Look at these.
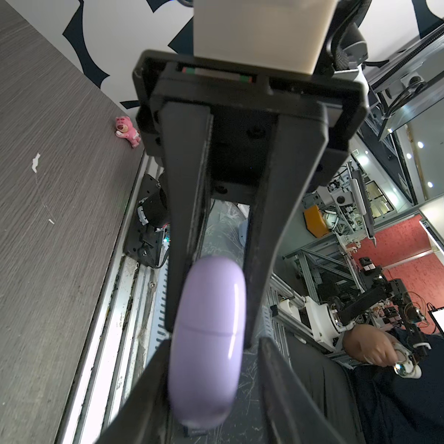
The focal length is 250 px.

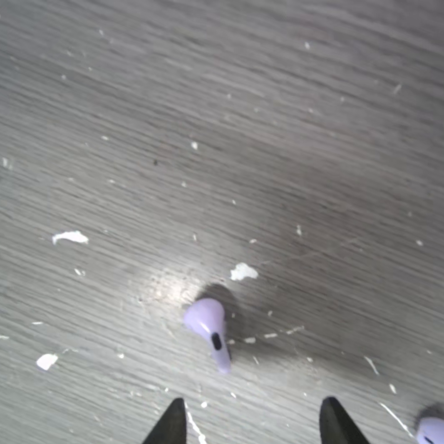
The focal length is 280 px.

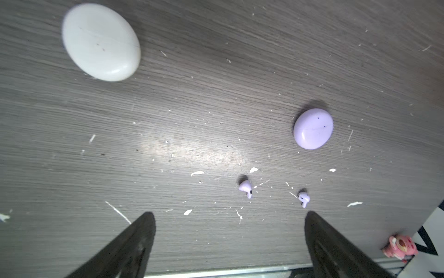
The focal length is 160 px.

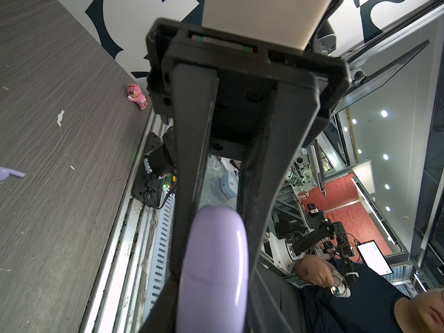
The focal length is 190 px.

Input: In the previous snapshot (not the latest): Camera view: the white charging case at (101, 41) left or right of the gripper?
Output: left
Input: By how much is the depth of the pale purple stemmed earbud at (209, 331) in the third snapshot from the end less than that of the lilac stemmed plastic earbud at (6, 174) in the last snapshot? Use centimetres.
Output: 13.2
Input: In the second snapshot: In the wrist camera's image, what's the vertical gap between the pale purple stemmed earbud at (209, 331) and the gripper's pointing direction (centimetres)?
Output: up 1.4
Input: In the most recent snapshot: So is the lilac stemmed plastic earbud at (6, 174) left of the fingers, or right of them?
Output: left
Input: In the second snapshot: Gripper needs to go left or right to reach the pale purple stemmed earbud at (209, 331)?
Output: left
